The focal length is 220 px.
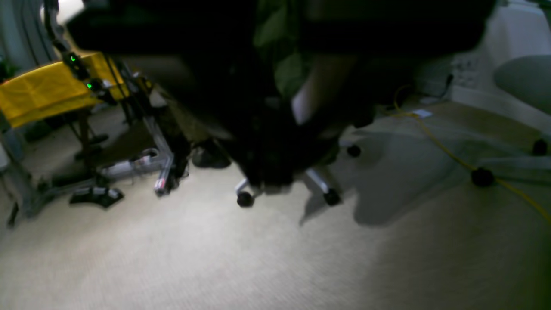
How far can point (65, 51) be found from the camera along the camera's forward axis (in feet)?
3.521
